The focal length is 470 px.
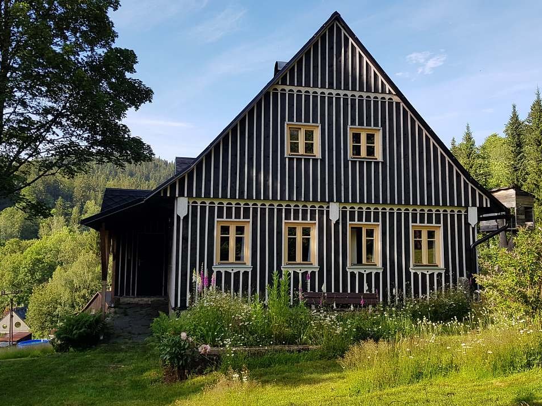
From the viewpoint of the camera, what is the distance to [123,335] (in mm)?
12917

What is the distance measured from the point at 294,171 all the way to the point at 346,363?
6.66 meters

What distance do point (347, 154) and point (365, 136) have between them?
882 mm

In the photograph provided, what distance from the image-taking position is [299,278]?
42.5ft

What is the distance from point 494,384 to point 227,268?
7.77 metres

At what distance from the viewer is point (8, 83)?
14022mm

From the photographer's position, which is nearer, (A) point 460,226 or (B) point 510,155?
(A) point 460,226

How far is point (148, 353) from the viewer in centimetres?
1058

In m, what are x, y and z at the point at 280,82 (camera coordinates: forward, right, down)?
(13.38, 0.26, -3.43)

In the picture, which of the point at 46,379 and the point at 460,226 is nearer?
the point at 46,379

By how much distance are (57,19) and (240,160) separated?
8.41m

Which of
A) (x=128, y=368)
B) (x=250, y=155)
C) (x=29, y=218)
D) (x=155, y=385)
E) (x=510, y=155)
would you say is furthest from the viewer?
(x=510, y=155)

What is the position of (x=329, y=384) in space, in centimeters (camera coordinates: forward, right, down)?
(675, 83, 260)

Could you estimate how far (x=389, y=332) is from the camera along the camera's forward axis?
29.9 feet

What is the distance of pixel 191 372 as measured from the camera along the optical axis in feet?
26.1

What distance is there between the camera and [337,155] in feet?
44.6

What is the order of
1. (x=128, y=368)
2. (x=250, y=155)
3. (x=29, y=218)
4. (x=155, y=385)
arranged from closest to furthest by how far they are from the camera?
(x=155, y=385)
(x=128, y=368)
(x=250, y=155)
(x=29, y=218)

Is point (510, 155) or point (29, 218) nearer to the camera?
point (29, 218)

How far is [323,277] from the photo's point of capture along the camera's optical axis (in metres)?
13.1

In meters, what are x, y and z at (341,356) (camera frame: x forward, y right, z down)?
(8.38, 1.25, 2.72)

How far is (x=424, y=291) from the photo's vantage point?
1357 cm

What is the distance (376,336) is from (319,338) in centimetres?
110

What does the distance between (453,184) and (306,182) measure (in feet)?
14.9
